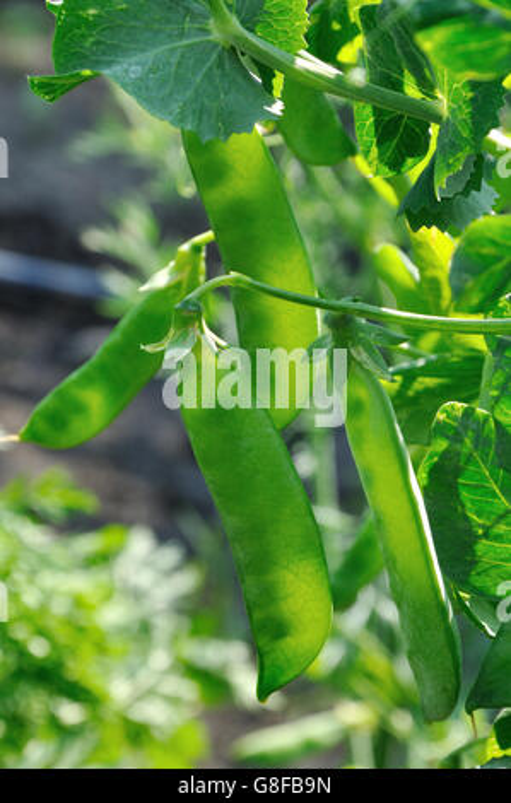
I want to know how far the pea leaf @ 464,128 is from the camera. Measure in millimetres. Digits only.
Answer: 299
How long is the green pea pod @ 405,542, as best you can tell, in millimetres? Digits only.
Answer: 78
